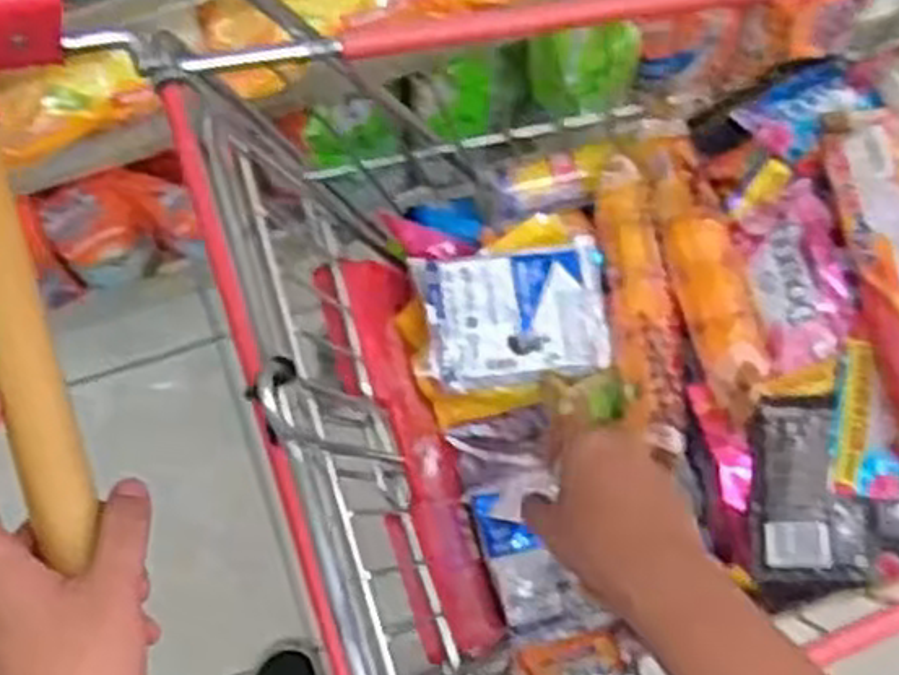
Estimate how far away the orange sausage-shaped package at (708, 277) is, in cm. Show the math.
Endpoints: (662, 134), (745, 424)
True size ≈ 19.0 cm
Size in the image = √((745 - 662)² + (424 - 134)²) = 302 px
Focal length ≈ 1160 px
Depth = focal length × true size / size in the image = 1160 × 19.0 / 302 = 73.0 cm
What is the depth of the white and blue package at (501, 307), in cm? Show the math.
Endpoints: (427, 331), (605, 305)
True size ≈ 11.7 cm
Size in the image = √((605 - 427)² + (331 - 305)²) = 180 px
Depth = focal length × true size / size in the image = 1160 × 11.7 / 180 = 75.4 cm
